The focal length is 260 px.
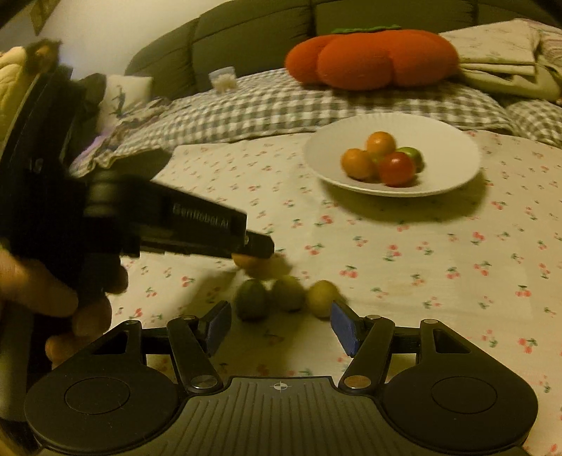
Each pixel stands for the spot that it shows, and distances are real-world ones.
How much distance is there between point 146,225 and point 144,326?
16.7 cm

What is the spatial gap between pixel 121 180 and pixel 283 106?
414 millimetres

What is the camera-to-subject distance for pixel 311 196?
0.288 metres

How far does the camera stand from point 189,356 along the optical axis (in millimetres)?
68

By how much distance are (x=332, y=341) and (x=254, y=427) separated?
0.135 m

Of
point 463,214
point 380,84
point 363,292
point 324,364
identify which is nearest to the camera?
point 324,364

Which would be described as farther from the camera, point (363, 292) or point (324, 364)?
point (363, 292)

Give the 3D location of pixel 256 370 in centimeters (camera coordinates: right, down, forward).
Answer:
(-1.8, 8.7, 16.4)

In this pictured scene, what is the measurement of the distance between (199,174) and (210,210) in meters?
0.330

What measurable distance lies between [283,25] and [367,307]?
100.1cm

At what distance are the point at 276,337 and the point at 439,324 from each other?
0.405 ft

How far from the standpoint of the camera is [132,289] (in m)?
0.257

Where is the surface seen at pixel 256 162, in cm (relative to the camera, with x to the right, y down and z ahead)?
(-4.0, -12.6, 39.5)

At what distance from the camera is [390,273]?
0.192 meters

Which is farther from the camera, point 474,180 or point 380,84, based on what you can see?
point 380,84

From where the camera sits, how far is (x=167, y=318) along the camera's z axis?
218 millimetres

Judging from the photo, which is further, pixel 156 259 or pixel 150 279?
pixel 156 259

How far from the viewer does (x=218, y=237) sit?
0.129 metres

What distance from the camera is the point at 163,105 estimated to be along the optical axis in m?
0.867

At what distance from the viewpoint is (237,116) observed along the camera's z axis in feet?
1.534

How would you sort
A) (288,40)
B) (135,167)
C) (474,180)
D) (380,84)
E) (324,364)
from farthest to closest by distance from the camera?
(288,40) → (135,167) → (380,84) → (474,180) → (324,364)

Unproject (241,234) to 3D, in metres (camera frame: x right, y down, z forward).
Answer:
(-0.022, -0.005, 0.141)

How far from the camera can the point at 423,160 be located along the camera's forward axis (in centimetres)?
27.8
